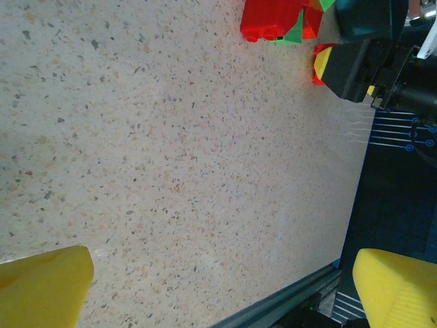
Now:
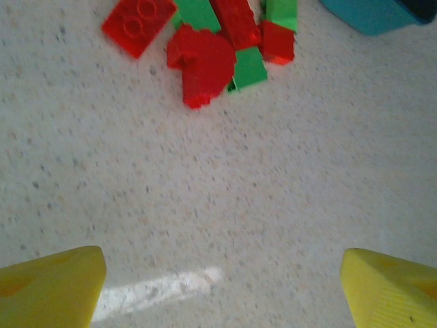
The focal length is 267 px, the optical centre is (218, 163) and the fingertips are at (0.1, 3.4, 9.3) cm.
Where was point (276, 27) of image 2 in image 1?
[315, 0]
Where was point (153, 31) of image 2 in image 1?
out of view
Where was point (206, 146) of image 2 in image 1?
[243, 84]
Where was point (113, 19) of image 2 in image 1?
out of view
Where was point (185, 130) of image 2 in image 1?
[234, 58]
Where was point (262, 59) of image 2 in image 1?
[302, 21]
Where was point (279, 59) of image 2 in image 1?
[309, 30]
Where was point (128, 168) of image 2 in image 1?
[184, 73]
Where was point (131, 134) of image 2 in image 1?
[195, 36]
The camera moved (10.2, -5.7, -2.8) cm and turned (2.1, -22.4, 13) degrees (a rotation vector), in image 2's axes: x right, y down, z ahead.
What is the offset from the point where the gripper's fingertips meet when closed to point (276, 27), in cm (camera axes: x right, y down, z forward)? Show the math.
Match in image 1: (315, 0)
Lens distortion: small
Corrected for the turn = (315, 0) rotated by (-2.1, 22.4, -13) degrees = (403, -56)
Shift in x = 403 - 276 = 127 px
Pixels from centre = 403 - 218 = 185 px
Depth = (focal length * move right - pixels from centre * move ahead) / shift = (267 * 10.2 - 185 * (-2.8)) / 127 = (2723.4 - (-518)) / 127 = 3241.4 / 127 = 25.5 cm
Right of the camera = (x - centre x) * depth / focal length = (276 - 218) * 25.5 / 267 = 5.5 cm
Down from the camera = (y - centre y) * depth / focal length = (27 - 163) * 25.5 / 267 = -13.0 cm
From the fingertips = (right, down, depth) - fingertips = (5.5, -13.0, 25.5) - (0.1, 3.4, 9.3) = (5.4, -16.4, 16.2) cm
Between the fingers? no
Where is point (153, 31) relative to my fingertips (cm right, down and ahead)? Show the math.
Match in image 1: out of view, so can't triangulate
Estimated depth ≈ 18.9 cm
Right of the camera ≈ -4.7 cm
Down from the camera ≈ -9.5 cm
From the fingertips = (right, down, depth) - fingertips = (-4.7, -9.5, 18.9) - (0.1, 3.4, 9.3) = (-4.8, -12.9, 9.6) cm
Between the fingers? no
